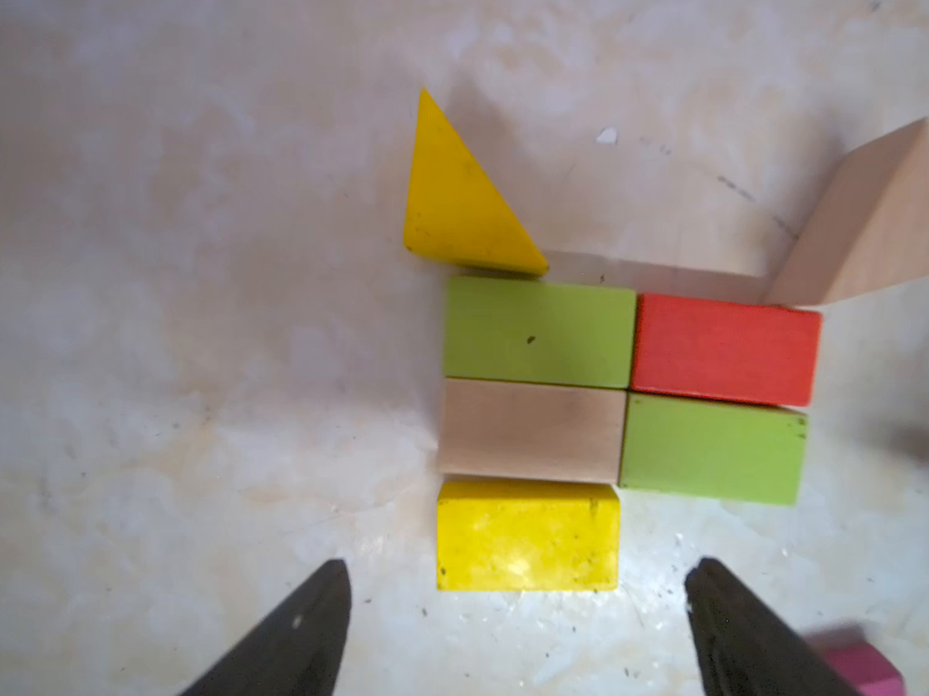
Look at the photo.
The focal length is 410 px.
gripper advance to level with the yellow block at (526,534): 1.3 inches
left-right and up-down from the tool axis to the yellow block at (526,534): 0.1 inches right, then 0.9 inches down
